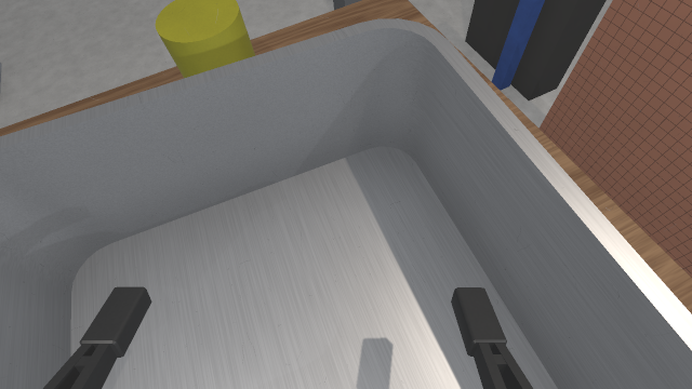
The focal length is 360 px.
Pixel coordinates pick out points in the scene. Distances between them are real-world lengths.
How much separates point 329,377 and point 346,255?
2.17 inches

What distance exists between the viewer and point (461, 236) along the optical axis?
18.3 cm

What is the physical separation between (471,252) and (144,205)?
16.3cm

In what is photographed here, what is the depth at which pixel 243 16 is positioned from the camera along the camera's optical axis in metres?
1.885

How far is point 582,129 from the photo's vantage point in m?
0.592

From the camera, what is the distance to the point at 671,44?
428mm

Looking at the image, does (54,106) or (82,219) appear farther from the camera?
(54,106)

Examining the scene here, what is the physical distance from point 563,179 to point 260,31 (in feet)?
6.389

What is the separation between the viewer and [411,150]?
0.672 feet

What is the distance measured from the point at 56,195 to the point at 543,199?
18.9 centimetres

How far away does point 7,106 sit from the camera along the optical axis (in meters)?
1.664

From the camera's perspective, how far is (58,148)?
0.453 feet

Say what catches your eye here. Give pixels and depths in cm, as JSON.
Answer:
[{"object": "cylinder", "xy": [203, 35], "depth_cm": 17.3}]

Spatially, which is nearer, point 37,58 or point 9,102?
point 9,102

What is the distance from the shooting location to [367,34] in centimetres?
14.9

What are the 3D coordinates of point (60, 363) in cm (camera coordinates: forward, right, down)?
(15.9, -12.5, 7.4)

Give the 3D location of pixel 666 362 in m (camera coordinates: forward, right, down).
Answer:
(0.090, 0.079, 0.042)
